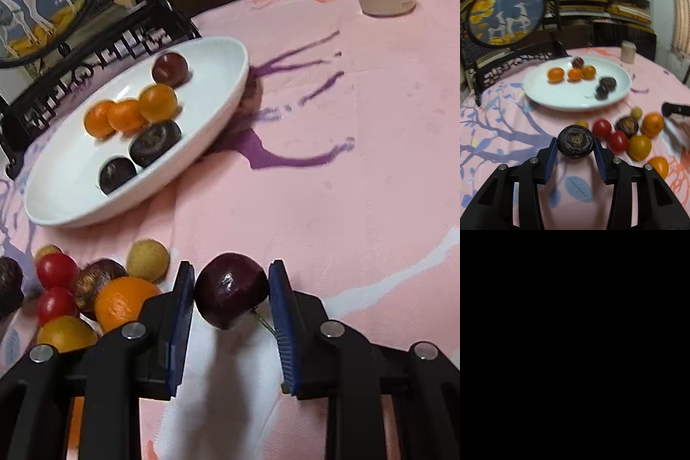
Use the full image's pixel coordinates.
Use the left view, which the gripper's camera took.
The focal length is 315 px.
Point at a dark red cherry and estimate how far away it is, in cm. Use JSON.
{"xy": [231, 289], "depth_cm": 11.4}
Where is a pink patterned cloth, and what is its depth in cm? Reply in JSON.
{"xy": [443, 163], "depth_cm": 14.0}
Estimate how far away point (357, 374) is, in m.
0.061
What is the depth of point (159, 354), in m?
0.073
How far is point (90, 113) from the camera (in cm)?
30.7
